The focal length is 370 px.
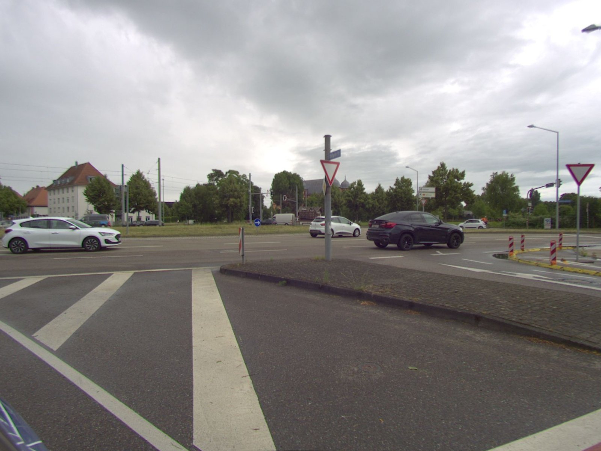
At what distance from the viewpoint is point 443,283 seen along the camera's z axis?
6.83 meters

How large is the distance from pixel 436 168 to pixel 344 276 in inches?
2286

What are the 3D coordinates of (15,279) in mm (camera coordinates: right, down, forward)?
(-7003, 1284, 9211)

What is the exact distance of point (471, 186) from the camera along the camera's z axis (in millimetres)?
59237

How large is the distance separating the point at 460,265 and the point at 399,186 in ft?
205

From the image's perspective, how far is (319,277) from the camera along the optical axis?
7717mm

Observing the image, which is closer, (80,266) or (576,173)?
(80,266)

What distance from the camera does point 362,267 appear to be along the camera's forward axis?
30.8ft

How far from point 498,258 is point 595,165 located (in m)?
4.22

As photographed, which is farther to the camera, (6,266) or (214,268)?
(6,266)

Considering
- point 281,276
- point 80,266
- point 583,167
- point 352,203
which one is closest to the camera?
point 281,276

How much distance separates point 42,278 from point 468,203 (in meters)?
61.0

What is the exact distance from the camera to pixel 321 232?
951 inches

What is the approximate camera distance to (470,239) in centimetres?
2424

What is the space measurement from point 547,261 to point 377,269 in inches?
283

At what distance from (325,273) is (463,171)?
187ft

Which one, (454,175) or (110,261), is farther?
(454,175)

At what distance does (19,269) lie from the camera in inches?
435

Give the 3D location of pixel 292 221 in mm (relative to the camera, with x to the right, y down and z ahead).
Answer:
(-1497, -789, 72560)

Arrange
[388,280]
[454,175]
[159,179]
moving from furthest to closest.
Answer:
[454,175], [159,179], [388,280]

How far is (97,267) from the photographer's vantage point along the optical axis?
1138cm

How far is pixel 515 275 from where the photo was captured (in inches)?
340

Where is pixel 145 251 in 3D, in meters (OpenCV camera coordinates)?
(-6.70, 1.08, 16.27)
